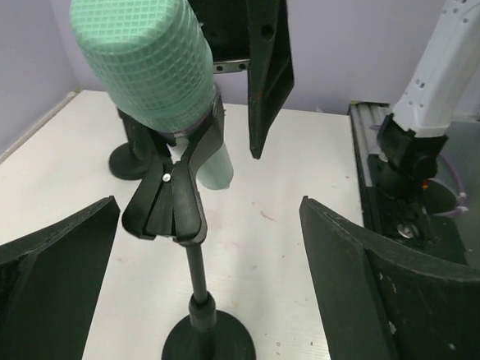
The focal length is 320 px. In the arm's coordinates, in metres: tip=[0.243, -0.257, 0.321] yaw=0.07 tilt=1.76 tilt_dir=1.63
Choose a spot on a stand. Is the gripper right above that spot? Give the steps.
Stand: pixel (208, 334)
Going straight down, the gripper lands at: (209, 217)
Offset right in the image ≈ -0.018 m
Offset up in the image ≈ 0.039 m (measured parallel to the ground, though from here the point appears below the landing spot)
Image right, in the arm's axes = (cos(yaw), sin(yaw)) = (cos(0.07), sin(0.07)) = (0.998, 0.070)
Image up, in the arm's axes = (-sin(yaw), cos(yaw)) = (-0.070, 0.998)
Move = offset right * image right + offset up * image up = -0.018 * (0.998, 0.070) + 0.039 * (-0.070, 0.998) = (-0.021, 0.038) m
Target = tip + move = (0.243, -0.257) + (-0.021, 0.038) = (0.222, -0.219) m
Length of the move = sqrt((-0.021)^2 + 0.038^2) = 0.043 m
Lined up (within 0.02 m)? 0.043 >= 0.02, so no
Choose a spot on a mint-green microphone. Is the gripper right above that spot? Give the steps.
Mint-green microphone: pixel (142, 43)
Going straight down, the gripper lands at: (209, 217)
Offset right in the image ≈ -0.014 m
Offset up in the image ≈ -0.003 m
Image right, in the arm's axes = (cos(yaw), sin(yaw)) = (cos(0.07), sin(0.07)) = (0.998, 0.070)
Image up, in the arm's axes = (-sin(yaw), cos(yaw)) = (-0.070, 0.998)
Move = offset right * image right + offset up * image up = -0.014 * (0.998, 0.070) + (-0.003) * (-0.070, 0.998) = (-0.014, -0.004) m
Target = tip + move = (0.243, -0.257) + (-0.014, -0.004) = (0.229, -0.261) m
Length of the move = sqrt((-0.014)^2 + (-0.004)^2) = 0.015 m
Lined up (within 0.02 m)? 0.015 < 0.02, so yes
